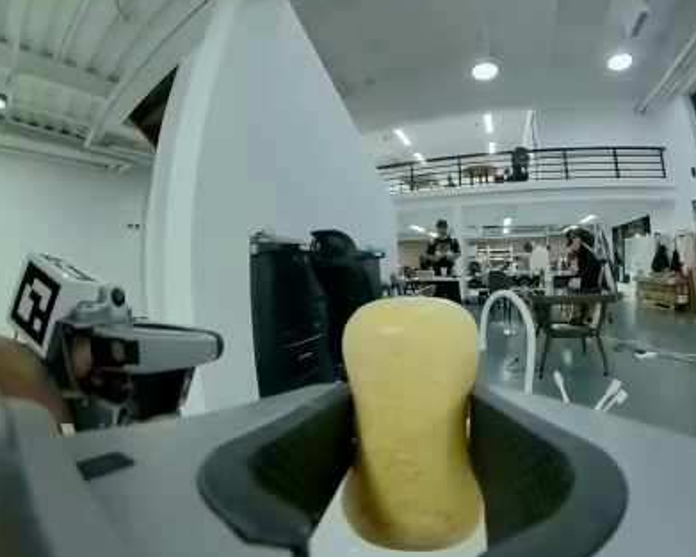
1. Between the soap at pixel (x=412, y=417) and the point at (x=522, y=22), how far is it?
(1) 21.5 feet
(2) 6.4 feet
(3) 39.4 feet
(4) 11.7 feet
1
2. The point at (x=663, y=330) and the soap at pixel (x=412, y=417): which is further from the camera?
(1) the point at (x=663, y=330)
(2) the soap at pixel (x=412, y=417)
1
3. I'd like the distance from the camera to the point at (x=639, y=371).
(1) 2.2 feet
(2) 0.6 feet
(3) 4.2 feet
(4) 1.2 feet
3
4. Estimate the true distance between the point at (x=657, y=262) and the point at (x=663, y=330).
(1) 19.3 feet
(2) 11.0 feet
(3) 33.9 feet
2
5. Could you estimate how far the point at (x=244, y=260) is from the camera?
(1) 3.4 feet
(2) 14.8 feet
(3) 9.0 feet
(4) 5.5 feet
1
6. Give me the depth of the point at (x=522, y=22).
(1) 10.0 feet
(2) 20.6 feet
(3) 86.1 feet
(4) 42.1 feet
1
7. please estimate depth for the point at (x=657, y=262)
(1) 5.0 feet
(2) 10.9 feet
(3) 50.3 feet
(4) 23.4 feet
2
